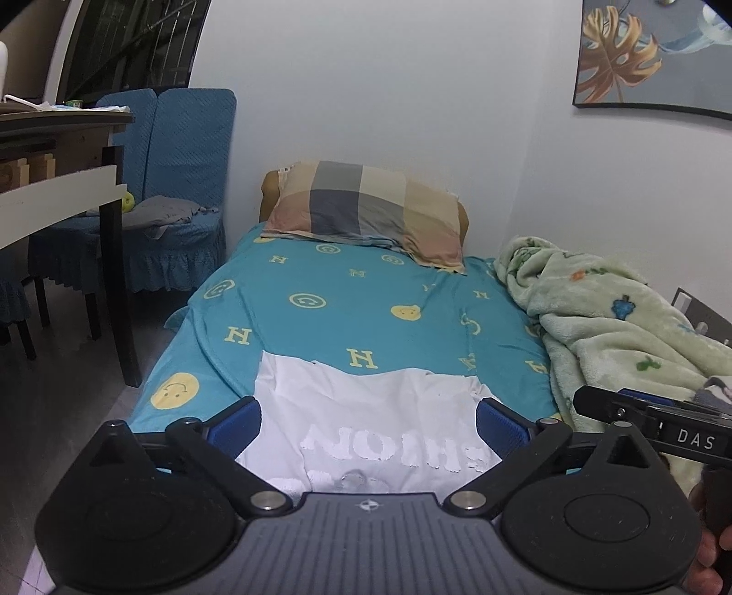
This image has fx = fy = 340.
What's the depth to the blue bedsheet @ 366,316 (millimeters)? 681
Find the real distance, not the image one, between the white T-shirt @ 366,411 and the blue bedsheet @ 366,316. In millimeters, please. 297
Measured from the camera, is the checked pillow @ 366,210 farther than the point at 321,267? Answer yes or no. yes
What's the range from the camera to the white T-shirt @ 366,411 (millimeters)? 409
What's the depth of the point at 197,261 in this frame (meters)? 1.04
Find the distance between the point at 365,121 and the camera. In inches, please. 49
